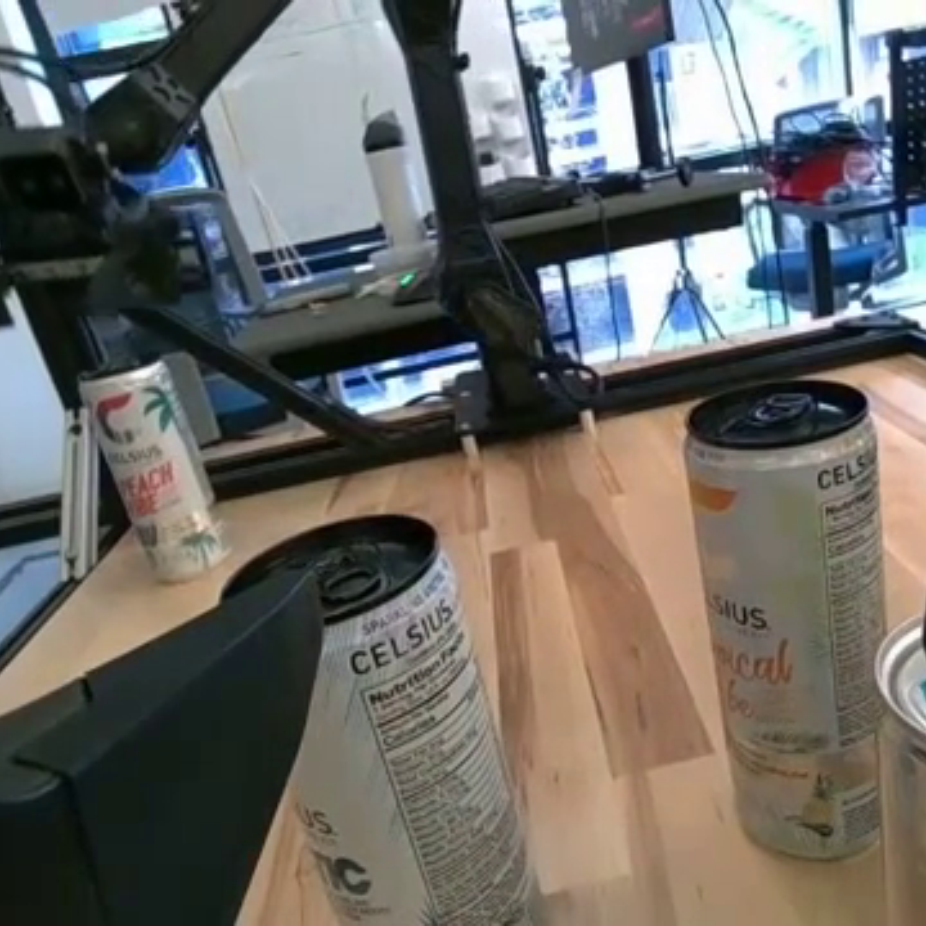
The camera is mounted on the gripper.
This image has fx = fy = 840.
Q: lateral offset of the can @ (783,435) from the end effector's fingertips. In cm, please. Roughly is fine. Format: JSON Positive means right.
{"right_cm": 5}
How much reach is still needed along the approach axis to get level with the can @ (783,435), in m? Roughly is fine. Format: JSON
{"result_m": 0.13}
